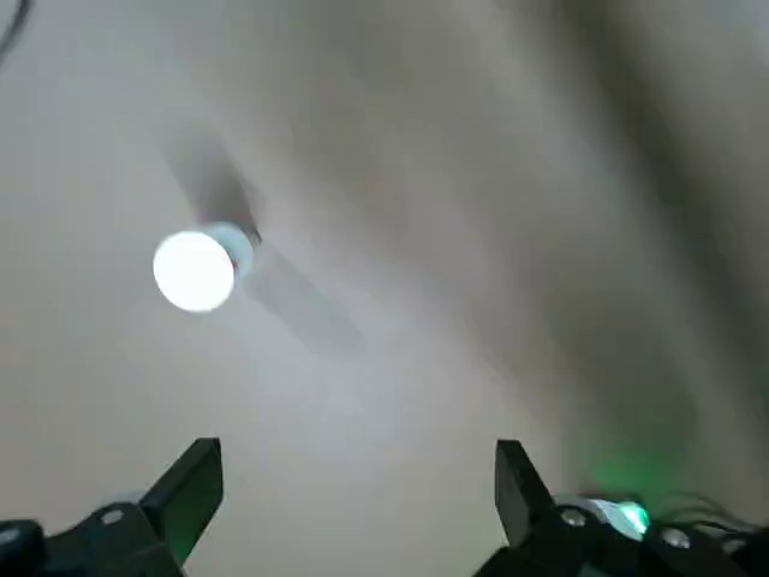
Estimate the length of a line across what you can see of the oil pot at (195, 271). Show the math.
Real span ≈ 6.3 cm
Edges: (195, 230), (214, 308)
Span in the image = √((214 - 195)² + (308 - 230)²) = 80 px
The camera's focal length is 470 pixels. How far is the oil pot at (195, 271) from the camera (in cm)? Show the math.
Depth = focal length · real span / span in the image = 470 · 6.3 / 80 = 37.0 cm
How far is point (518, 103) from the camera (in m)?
0.55
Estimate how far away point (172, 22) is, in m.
0.48
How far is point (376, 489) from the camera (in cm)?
62.7
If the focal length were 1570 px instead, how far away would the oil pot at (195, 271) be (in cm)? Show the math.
Depth = focal length · real span / span in the image = 1570 · 6.3 / 80 = 123.6 cm
